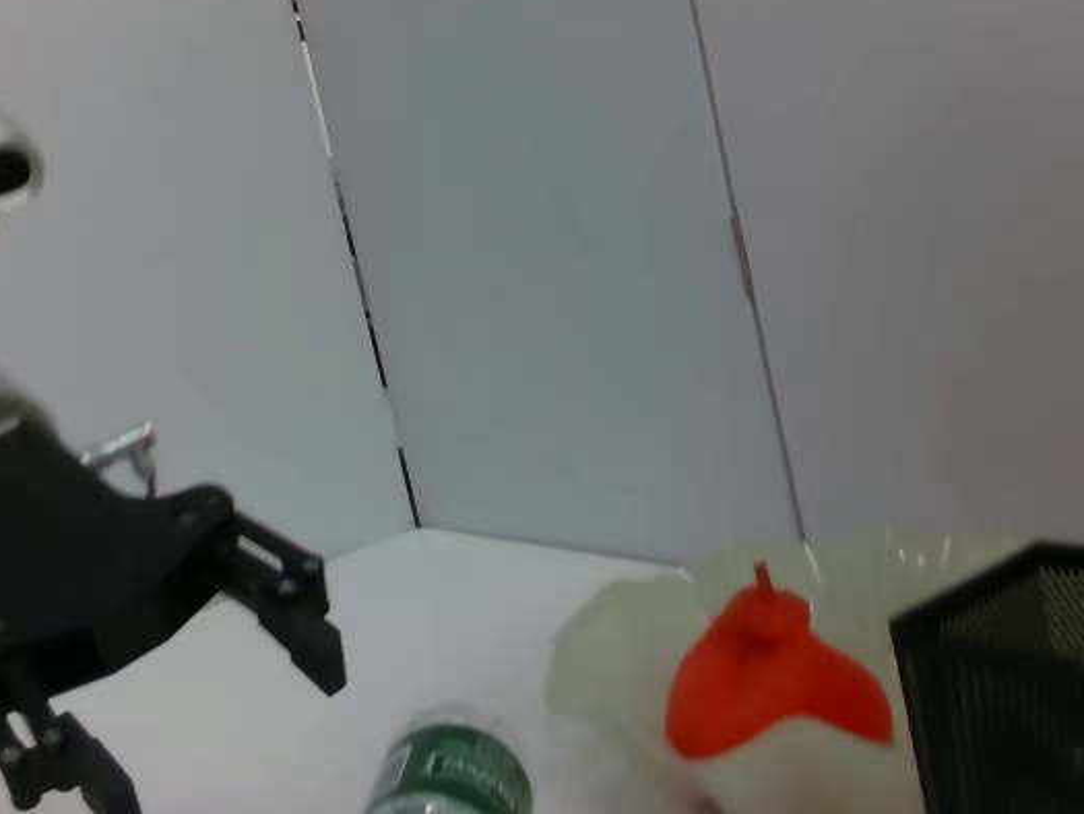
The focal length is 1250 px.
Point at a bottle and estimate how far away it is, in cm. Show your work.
Position in the image: (457, 771)
Opposite edges: (385, 759), (519, 759)
Apparent size = 519 − 385 = 134 px
Actual size ≈ 4.9 cm
Depth = focal length × actual size ÷ apparent size = 1250 × 4.9 ÷ 134 = 45.7 cm
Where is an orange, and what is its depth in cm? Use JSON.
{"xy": [775, 678], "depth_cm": 46.5}
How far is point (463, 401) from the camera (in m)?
0.931
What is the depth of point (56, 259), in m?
0.892
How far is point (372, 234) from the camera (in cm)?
97.9
